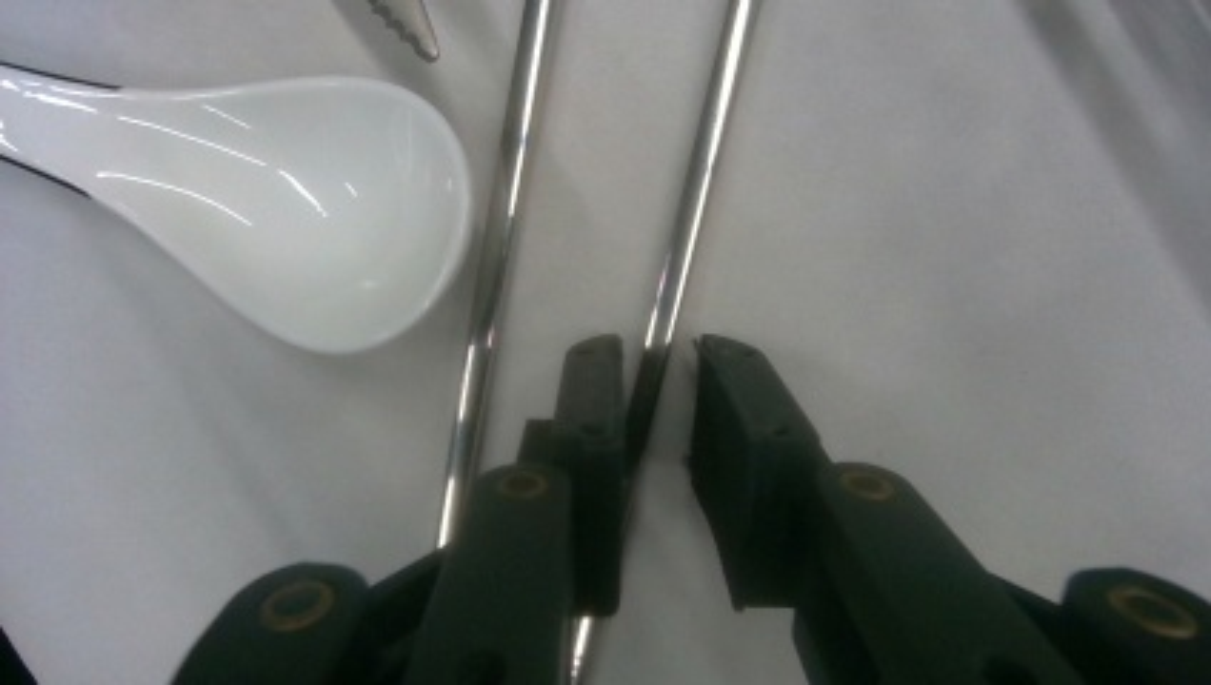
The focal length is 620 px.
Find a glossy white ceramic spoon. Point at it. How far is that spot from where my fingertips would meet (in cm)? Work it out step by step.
Where the fingertips would meet: at (653, 390), depth ≈ 11.2 cm
Glossy white ceramic spoon: at (292, 181), depth ≈ 9.8 cm
Forward = object depth − fingertip depth = 9.8 − 11.2 = -1.4 cm
Right of the fingertips ≈ -5.8 cm
Down from the fingertips ≈ -3.4 cm
Total distance = √(forward² + right² + down²) = √((-1.4)² + (-5.8)² + (-3.4)²) = 6.9 cm
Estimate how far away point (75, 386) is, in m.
0.113
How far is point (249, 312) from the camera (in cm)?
9.7
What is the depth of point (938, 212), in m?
0.108
